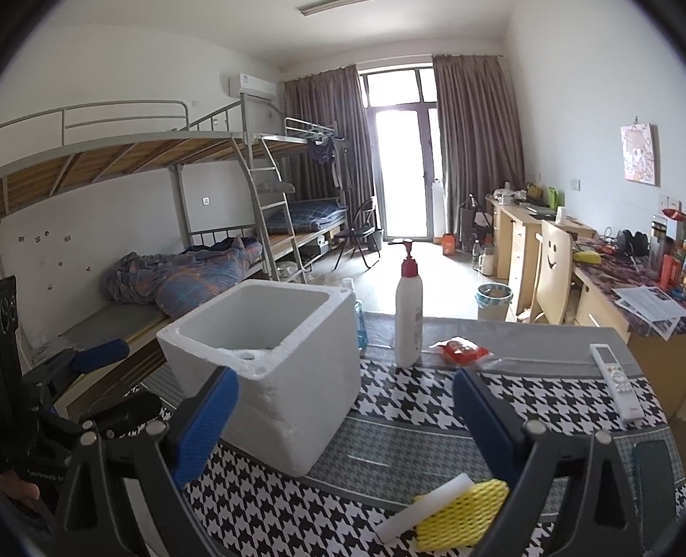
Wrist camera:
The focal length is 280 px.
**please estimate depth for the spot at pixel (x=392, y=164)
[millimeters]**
about 3709 millimeters

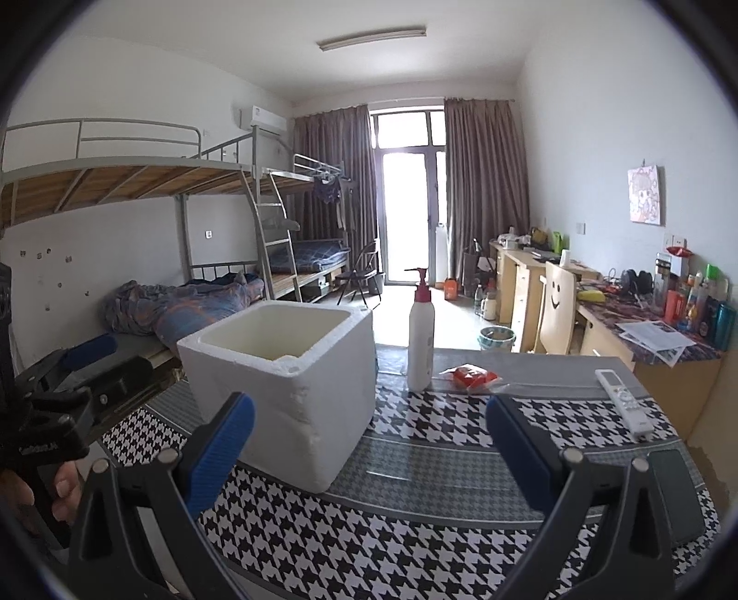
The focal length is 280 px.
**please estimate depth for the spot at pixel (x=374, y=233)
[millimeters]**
about 3847 millimeters

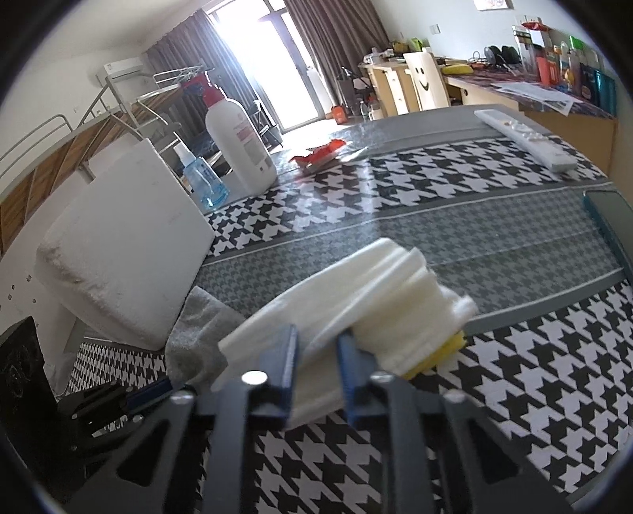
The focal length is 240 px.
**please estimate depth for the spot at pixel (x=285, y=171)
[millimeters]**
about 348 millimeters

